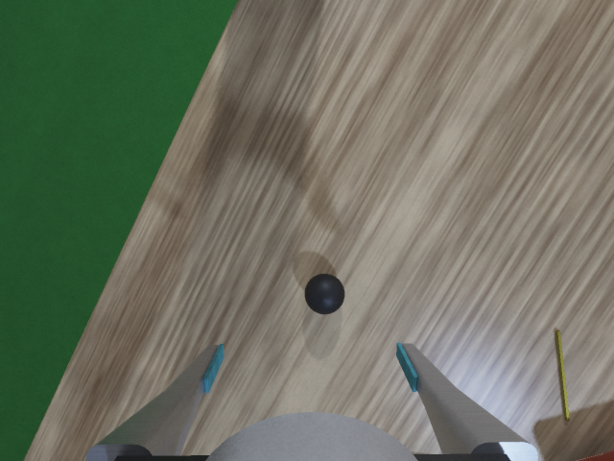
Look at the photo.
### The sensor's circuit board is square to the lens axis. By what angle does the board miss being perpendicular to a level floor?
approx. 81 deg

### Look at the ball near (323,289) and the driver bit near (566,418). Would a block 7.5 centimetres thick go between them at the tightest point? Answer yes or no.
yes

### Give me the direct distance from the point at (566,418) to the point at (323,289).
approx. 19.8 centimetres

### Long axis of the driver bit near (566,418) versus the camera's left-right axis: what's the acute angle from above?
approx. 82 deg

